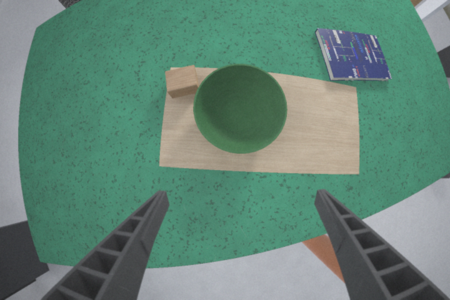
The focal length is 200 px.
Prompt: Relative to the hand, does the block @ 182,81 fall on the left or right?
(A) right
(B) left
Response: (B)

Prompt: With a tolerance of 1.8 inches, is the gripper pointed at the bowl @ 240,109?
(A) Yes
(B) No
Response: (A)

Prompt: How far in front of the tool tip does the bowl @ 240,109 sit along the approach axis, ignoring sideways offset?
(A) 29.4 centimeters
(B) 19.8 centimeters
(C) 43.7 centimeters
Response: (A)

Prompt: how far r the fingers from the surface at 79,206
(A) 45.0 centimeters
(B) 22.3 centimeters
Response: (A)

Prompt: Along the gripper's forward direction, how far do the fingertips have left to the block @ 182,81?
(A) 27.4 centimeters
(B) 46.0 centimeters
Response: (A)

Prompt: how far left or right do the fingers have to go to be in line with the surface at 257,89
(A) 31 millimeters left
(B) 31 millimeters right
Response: (B)

